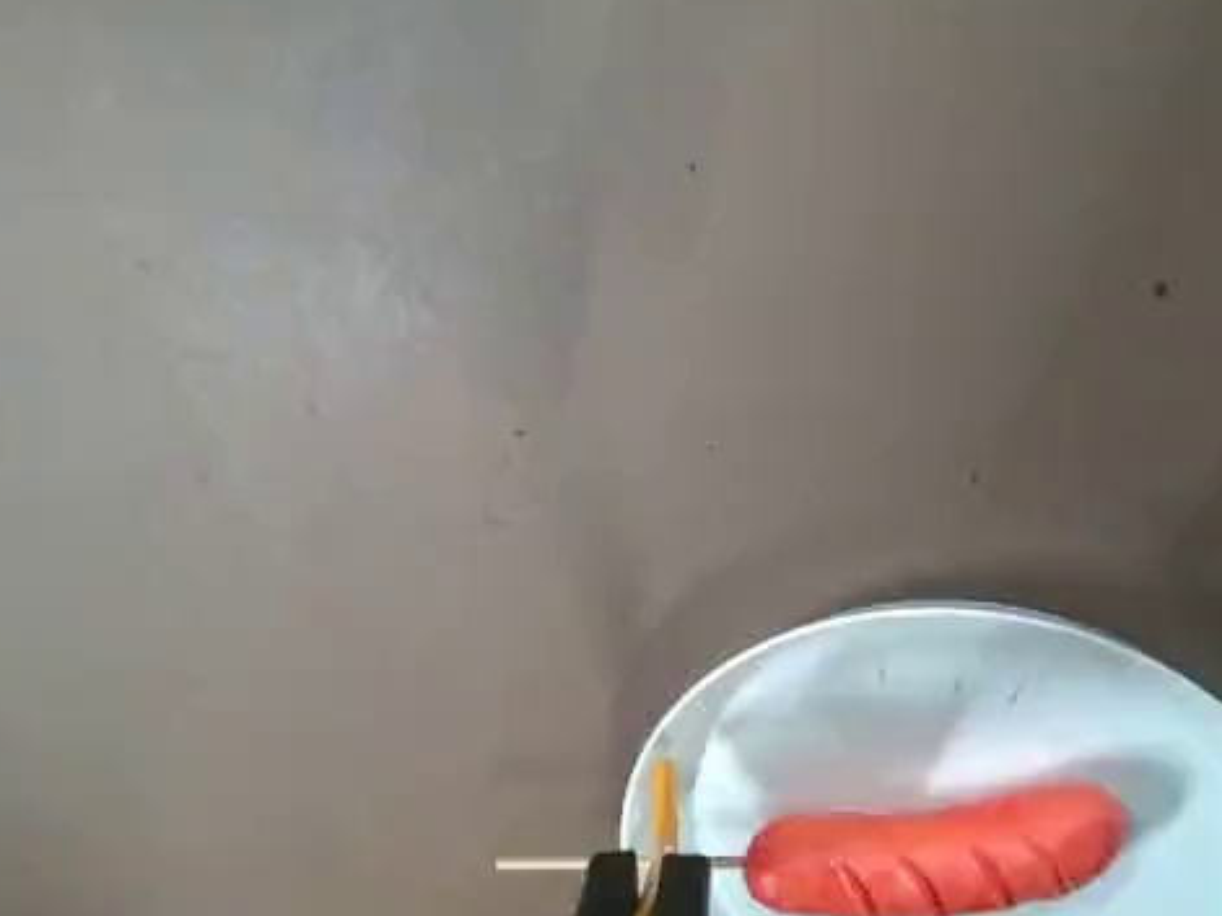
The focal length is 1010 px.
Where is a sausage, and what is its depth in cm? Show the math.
Position in the image: (1026, 844)
Edges: (749, 883), (1127, 834)
Size in the image = √((1127 − 749)² + (883 − 834)²) = 381 px
Actual size ≈ 9.6 cm
Depth = focal length × actual size ÷ size in the image = 1010 × 9.6 ÷ 381 = 25.4 cm
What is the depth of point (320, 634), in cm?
31.2
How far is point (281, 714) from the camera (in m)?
0.33
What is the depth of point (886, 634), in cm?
24.7
